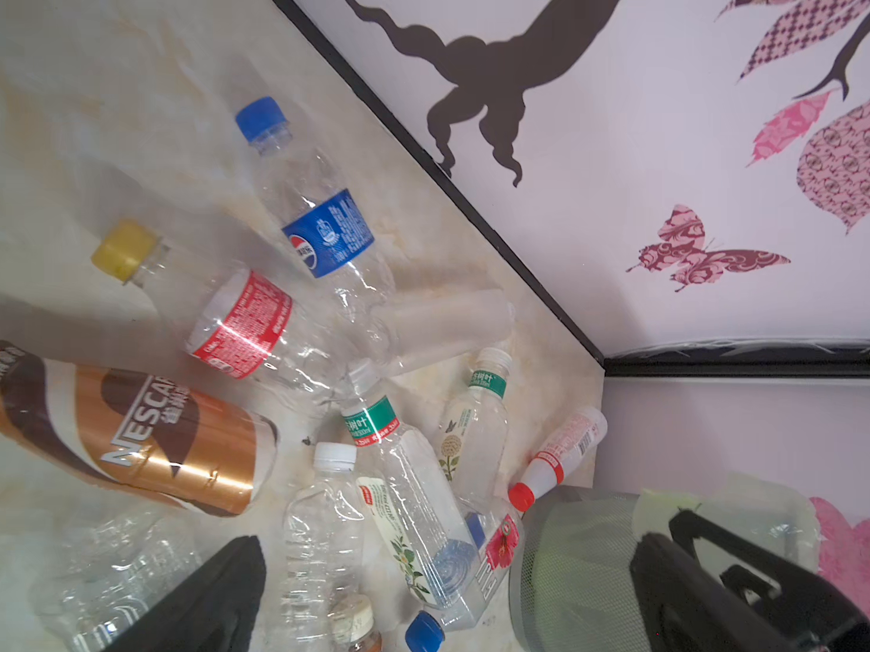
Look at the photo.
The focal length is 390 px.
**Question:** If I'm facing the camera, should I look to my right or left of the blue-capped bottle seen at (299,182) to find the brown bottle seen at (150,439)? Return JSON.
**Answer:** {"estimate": "right"}

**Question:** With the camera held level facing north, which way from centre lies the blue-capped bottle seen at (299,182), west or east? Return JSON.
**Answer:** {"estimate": "west"}

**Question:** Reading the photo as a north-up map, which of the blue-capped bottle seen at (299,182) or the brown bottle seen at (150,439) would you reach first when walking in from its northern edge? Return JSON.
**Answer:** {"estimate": "the blue-capped bottle"}

